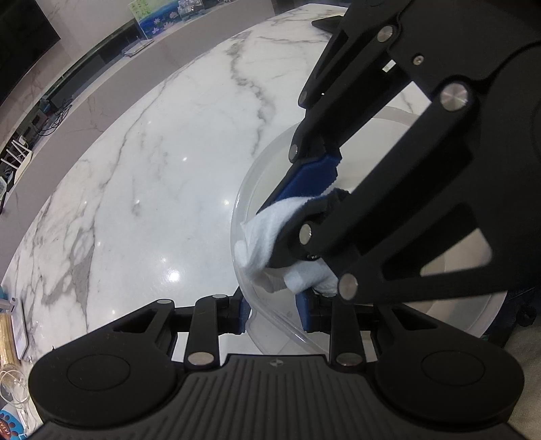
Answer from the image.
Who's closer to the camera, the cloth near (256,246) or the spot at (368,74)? The spot at (368,74)
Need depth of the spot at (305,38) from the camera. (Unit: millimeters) 365 mm
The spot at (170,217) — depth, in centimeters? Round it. 25 cm
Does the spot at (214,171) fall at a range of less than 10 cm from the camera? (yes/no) No
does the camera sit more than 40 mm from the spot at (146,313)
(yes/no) Yes
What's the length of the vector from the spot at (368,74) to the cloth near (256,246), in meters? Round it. 0.08 m
